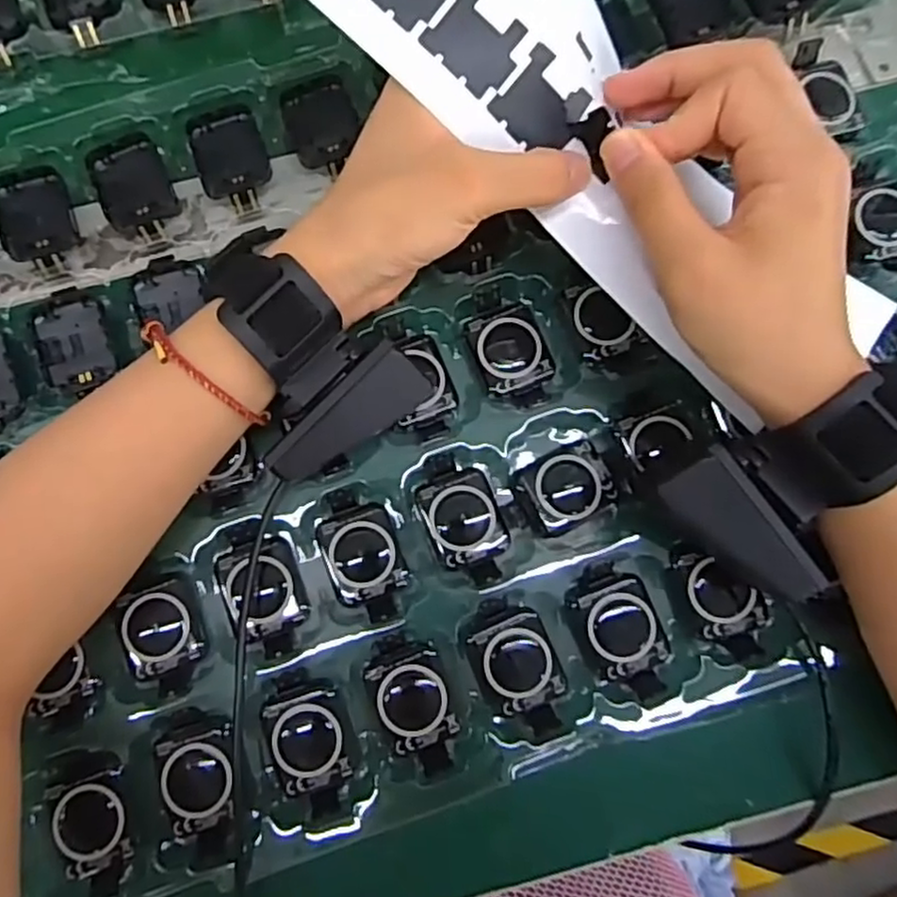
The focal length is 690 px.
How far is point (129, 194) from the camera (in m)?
0.31
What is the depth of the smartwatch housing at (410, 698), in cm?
28.3
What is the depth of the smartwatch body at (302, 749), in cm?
27.9
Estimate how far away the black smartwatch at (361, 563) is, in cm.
29.4
